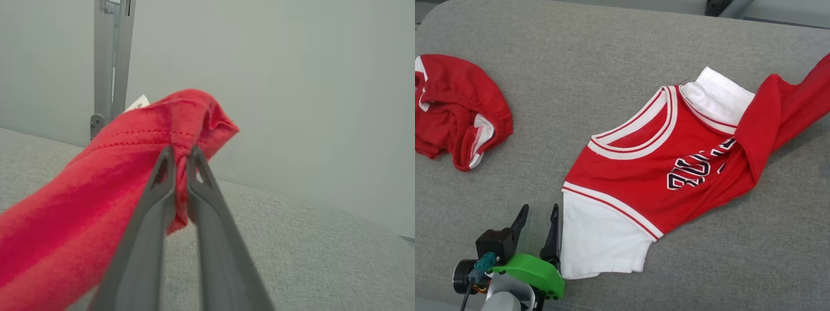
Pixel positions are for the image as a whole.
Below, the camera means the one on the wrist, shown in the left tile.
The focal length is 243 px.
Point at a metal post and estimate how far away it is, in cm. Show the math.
Pixel: (107, 46)
Edge pixels: (94, 46), (131, 47)
Apparent size = √((131 - 94)² + (47 - 46)²) = 37 px
Real size ≈ 7.6 cm
Distance from the camera = focal length · real size / apparent size = 243 · 7.6 / 37 = 49.9 cm
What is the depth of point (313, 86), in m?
0.490
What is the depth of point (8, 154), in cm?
27.5
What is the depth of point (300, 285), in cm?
21.0
